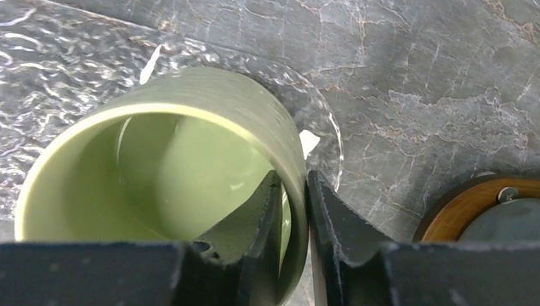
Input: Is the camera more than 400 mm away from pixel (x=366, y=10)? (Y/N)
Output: N
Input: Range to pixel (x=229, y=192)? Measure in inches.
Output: 7.4 in
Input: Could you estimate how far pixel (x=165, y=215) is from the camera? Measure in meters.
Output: 0.180 m
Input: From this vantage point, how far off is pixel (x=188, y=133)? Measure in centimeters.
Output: 18.4 cm
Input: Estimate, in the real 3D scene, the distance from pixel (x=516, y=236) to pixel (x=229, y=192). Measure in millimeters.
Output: 137 mm
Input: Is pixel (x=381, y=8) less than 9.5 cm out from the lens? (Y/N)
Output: N
